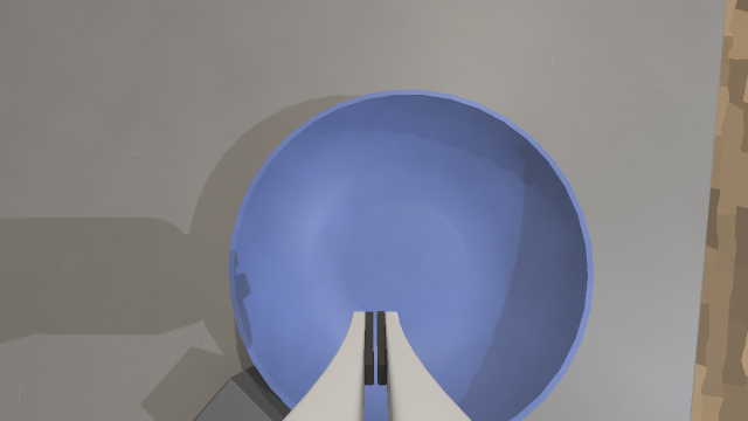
Question: What left-right and up-down translation of the end effector aligns it with the point at x=254, y=165, leaving depth alone?
Answer: left by 80 mm / up by 17 mm

Question: If the end effector should aim straight at the point at x=243, y=390, what in-plane move is needed?
Answer: left by 67 mm / down by 79 mm

Question: sideways + vertical offset from gripper axis to the point at x=263, y=124
Answer: left by 75 mm / up by 42 mm

